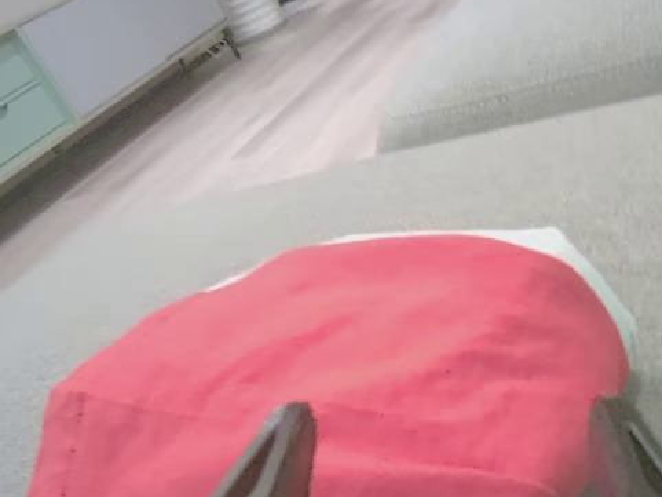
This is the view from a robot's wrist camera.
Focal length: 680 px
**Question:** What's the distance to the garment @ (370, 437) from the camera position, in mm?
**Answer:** 135

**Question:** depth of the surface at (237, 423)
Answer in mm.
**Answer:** 162

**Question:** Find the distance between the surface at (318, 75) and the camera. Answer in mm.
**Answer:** 2452

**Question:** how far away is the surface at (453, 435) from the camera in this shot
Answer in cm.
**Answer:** 12.9

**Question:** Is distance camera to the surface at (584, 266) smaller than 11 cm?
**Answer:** Nope

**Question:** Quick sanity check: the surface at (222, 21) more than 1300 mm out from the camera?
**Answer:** Yep

